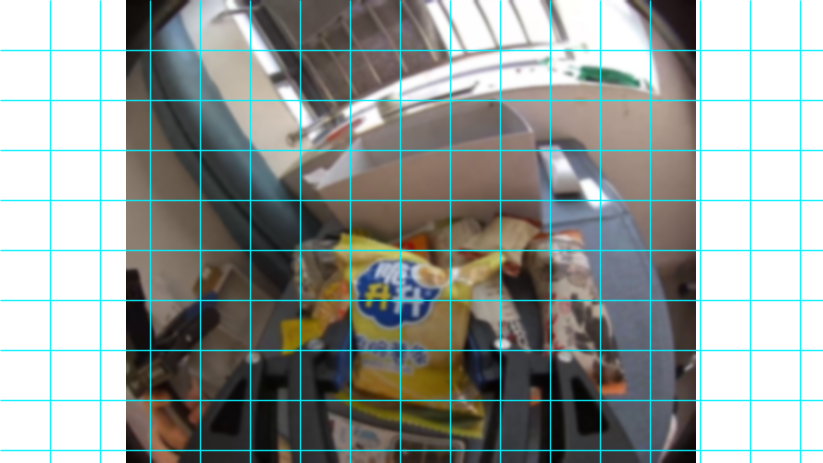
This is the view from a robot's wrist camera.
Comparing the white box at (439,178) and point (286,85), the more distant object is point (286,85).
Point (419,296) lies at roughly 3 inches from the camera.
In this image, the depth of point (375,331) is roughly 3 inches.
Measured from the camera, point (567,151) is 12 inches away.
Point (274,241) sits 27 inches from the camera.
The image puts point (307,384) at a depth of 2 inches.
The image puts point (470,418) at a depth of 3 inches.
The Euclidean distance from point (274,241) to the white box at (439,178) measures 27 inches.
